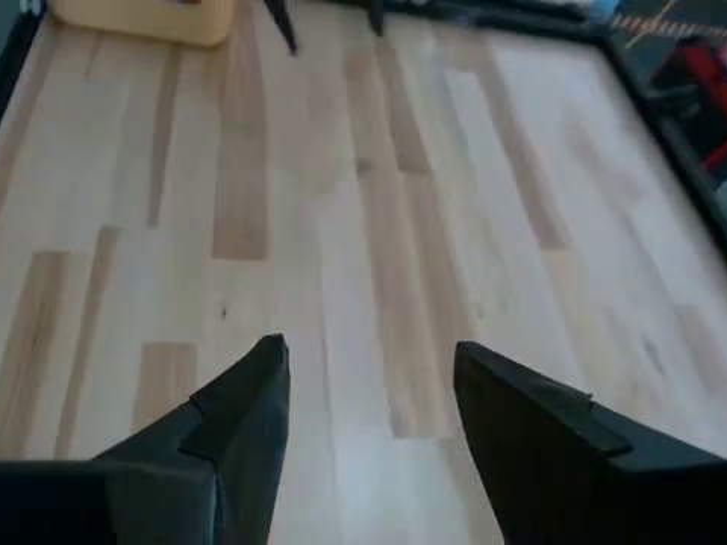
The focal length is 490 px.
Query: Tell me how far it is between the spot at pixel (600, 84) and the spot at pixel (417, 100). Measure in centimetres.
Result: approx. 30.0 centimetres
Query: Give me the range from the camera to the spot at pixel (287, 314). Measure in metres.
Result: approx. 0.383 metres
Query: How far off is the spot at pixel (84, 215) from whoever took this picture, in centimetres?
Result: approx. 38.0 centimetres
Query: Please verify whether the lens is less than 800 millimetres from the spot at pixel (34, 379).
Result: yes
